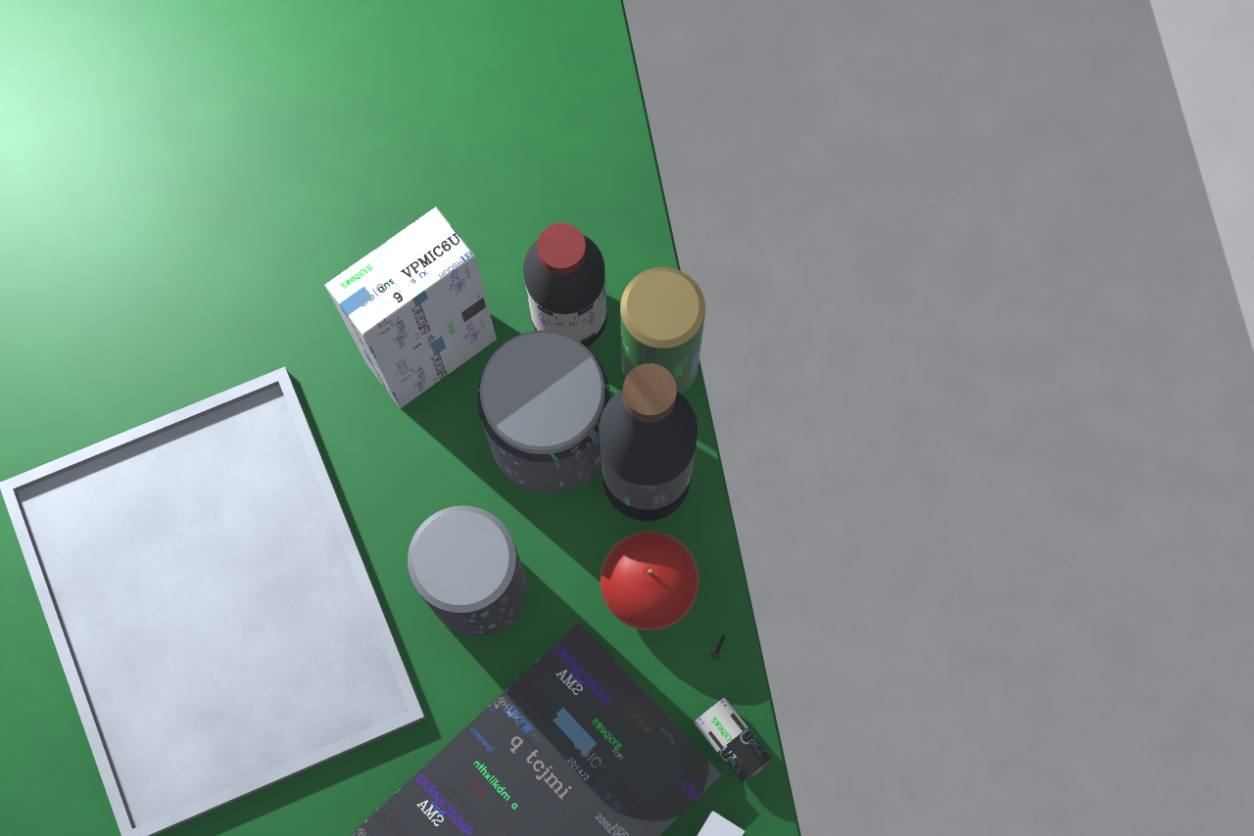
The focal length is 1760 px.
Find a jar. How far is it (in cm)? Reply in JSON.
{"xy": [544, 410], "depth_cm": 108.7}
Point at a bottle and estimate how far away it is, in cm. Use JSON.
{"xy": [566, 284], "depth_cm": 111.0}
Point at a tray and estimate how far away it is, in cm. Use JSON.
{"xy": [209, 605], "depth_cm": 117.7}
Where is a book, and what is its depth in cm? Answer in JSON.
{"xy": [555, 760], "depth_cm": 113.3}
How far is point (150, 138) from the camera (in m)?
1.263
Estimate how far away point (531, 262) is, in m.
1.120
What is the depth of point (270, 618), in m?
1.174
